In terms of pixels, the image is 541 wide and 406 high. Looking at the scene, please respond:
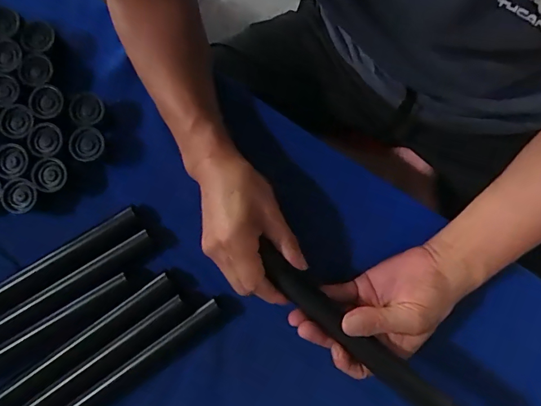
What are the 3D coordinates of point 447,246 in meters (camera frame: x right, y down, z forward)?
(0.164, 0.041, 0.357)

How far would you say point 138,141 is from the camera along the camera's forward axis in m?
0.419

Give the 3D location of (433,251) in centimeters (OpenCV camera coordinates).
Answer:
(15.3, 4.5, 36.2)

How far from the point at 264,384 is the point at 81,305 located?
199 mm

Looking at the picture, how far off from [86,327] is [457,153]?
18.85 inches

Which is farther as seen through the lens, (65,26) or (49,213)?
(65,26)

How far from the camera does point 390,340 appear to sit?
34.1cm

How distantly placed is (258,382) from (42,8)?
473 mm

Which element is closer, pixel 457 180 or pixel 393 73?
pixel 393 73

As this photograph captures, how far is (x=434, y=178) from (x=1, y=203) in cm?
51.8

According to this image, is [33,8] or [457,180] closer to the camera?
[33,8]

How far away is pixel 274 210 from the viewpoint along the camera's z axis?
1.138 ft

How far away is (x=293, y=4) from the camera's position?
1.275 metres

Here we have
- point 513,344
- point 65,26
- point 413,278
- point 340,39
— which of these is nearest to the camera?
point 413,278

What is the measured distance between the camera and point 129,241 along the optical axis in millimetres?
387

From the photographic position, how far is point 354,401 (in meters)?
0.385

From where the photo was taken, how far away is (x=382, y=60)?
0.392 m

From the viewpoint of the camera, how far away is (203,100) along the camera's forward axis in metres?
0.372

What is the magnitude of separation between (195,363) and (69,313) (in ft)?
0.441

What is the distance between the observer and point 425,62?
0.373 metres

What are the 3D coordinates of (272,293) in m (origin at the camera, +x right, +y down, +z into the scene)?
(0.002, 0.079, 0.334)

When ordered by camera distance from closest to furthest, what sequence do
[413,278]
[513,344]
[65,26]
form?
[413,278] < [513,344] < [65,26]

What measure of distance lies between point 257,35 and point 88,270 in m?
0.377
